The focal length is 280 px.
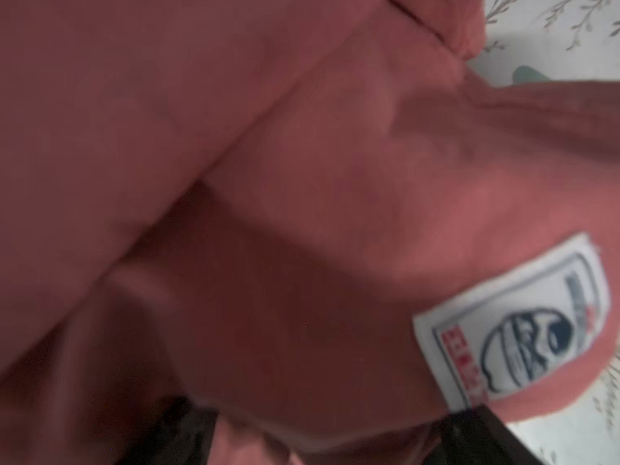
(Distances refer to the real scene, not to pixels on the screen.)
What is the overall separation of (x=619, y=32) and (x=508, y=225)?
13.6 cm

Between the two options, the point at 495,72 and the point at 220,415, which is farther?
the point at 495,72

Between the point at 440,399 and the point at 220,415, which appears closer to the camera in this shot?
the point at 440,399

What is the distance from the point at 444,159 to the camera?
0.06m

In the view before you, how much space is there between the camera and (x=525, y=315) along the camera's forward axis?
5.9 cm

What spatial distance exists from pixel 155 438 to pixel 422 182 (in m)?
0.09

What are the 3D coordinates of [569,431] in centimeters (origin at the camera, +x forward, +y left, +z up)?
(12.0, -11.9, -8.5)

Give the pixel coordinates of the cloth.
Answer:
[316,194]

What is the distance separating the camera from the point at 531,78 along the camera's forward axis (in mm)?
119

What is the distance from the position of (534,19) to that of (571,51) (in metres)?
0.02

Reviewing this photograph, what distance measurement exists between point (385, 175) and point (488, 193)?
2.3 cm

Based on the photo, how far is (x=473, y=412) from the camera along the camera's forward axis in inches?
2.71

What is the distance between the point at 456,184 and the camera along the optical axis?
62mm

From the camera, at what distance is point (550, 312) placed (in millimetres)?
59

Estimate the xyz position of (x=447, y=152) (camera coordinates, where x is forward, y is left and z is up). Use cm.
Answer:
(6.4, -3.3, 1.8)

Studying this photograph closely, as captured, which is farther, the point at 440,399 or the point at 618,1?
the point at 618,1

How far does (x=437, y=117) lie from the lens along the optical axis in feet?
0.23

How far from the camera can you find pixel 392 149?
6.6cm
